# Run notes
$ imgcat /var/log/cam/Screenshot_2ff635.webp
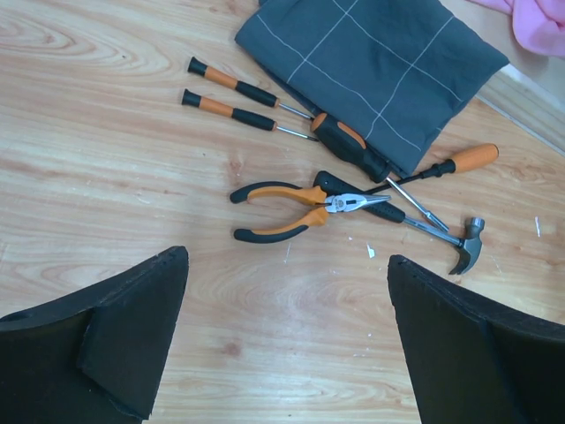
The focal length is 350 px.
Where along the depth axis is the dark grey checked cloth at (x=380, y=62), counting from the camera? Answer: 377mm
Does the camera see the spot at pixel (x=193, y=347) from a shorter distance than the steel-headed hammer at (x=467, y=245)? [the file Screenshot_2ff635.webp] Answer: Yes
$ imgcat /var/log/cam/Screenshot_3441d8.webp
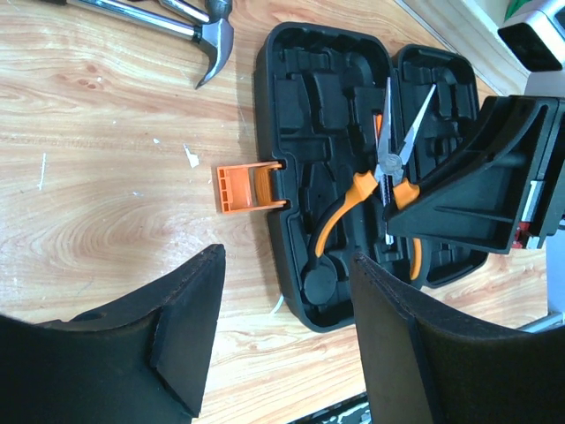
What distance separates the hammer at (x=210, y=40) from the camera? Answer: 247mm
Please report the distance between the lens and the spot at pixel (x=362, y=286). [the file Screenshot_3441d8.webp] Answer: 122mm
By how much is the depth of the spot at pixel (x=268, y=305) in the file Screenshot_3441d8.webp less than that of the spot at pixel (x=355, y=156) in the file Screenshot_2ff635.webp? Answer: 70mm
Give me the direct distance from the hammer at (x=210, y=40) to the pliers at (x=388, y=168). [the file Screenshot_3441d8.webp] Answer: 159mm
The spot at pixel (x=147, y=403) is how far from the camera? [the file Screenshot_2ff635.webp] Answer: 110mm
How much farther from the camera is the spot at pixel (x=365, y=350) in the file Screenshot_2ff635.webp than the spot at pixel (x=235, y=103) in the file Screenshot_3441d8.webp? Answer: 79mm
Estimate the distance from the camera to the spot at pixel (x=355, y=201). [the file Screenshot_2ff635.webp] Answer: 351mm
